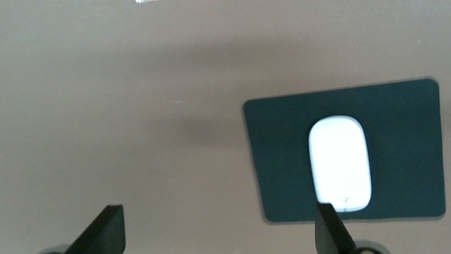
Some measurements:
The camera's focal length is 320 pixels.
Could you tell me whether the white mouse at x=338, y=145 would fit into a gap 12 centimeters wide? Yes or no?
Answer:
yes
